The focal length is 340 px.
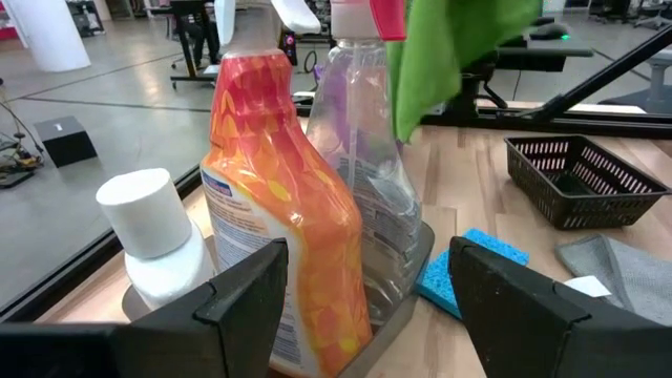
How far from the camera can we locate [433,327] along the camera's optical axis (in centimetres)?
28.2

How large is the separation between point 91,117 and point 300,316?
405.9 cm

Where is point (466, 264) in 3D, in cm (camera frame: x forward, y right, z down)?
(9.3, 3.5, 2.0)

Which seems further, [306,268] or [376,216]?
[376,216]

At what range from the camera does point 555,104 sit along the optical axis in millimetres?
586

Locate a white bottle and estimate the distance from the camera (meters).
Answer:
(158, 242), 0.134 meters

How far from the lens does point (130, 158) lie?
8.450 ft

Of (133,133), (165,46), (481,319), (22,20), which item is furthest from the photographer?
(165,46)

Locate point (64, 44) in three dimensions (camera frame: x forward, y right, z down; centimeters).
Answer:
(453.5, -369.9, -199.2)

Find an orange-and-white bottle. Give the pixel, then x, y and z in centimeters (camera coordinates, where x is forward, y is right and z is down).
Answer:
[279,210], at (18.3, -3.2, 1.0)

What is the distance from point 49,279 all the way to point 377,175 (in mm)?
341

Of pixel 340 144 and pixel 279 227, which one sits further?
pixel 340 144

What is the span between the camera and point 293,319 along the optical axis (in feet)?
0.666

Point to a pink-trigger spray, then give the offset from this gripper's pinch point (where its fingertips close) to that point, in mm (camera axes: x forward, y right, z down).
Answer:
(366, 158), offset (111, 8, -41)

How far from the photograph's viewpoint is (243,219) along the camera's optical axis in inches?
7.81

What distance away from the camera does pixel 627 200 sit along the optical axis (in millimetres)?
348

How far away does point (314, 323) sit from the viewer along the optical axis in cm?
20.1

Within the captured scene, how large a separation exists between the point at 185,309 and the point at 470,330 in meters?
0.073

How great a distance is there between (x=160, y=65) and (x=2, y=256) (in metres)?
4.056

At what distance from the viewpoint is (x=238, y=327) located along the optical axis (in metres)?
0.067
